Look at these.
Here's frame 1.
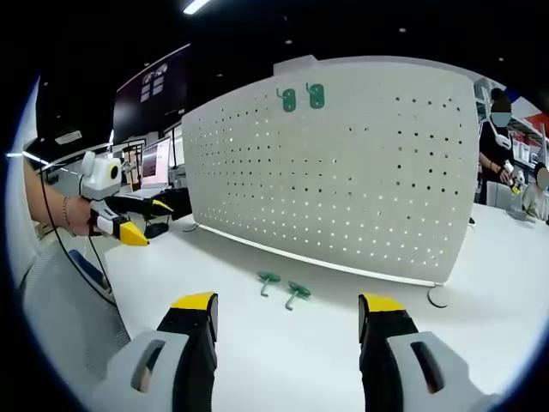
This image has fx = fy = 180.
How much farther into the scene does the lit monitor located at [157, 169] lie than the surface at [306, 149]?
42.5 cm
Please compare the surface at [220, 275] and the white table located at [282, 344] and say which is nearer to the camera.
the white table located at [282, 344]
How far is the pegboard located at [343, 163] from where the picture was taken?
27.1 cm
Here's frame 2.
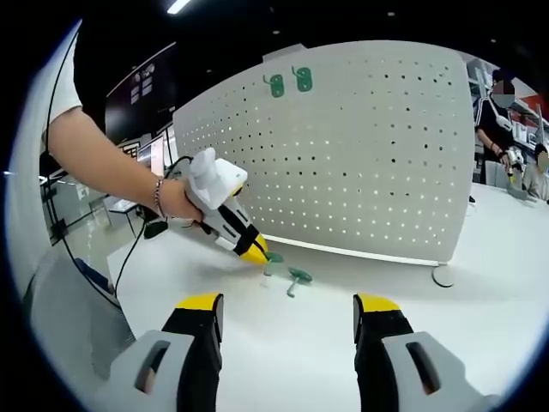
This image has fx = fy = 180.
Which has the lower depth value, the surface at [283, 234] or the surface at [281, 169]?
the surface at [281, 169]
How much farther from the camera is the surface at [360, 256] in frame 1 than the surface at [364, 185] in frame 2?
4.0 cm
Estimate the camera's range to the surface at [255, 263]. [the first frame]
37.3 cm
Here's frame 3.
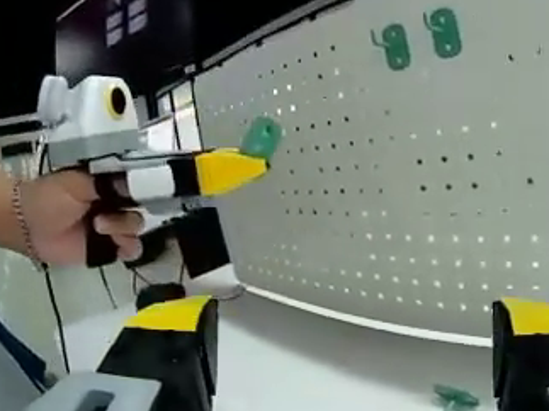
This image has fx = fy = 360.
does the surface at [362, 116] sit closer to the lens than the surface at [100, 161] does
no
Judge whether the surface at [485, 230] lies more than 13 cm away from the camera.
yes
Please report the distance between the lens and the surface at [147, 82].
77.9 cm
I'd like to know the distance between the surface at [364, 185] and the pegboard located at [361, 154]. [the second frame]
4.8 cm
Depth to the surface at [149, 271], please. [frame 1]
32.4 cm
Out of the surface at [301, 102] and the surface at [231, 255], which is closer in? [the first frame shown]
the surface at [301, 102]
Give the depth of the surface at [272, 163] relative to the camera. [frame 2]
33.4 cm
